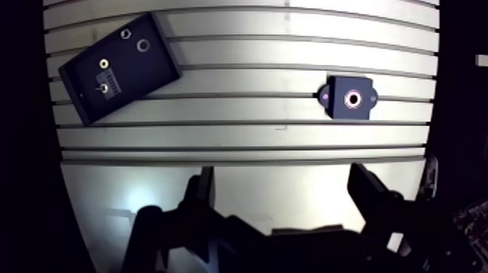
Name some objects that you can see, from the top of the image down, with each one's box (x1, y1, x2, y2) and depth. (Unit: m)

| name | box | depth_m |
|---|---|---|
| dark blue tray | [59, 13, 182, 126] | 0.450 |
| metal ring | [137, 38, 150, 52] | 0.441 |
| metal ring | [344, 89, 362, 109] | 0.449 |

